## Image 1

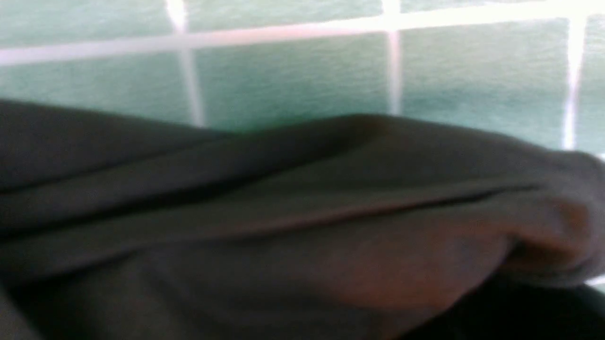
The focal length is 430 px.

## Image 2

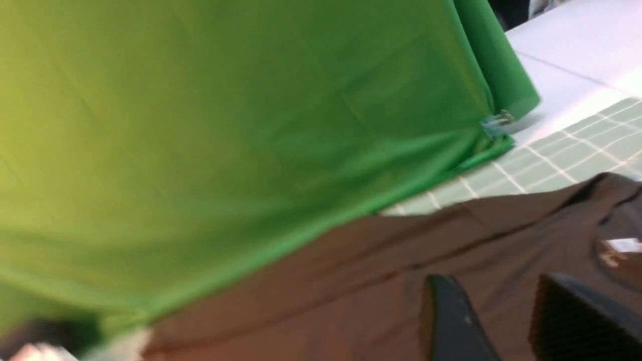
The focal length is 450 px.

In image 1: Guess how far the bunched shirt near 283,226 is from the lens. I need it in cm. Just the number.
9

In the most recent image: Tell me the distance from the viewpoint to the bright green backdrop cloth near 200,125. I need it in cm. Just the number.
63

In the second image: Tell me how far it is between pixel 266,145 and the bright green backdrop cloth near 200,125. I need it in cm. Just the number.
9

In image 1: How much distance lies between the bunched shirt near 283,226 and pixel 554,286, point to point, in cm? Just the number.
6

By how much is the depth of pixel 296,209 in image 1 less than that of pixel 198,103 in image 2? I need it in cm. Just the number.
52

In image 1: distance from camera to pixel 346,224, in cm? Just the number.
9

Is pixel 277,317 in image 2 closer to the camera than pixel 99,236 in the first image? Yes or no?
no

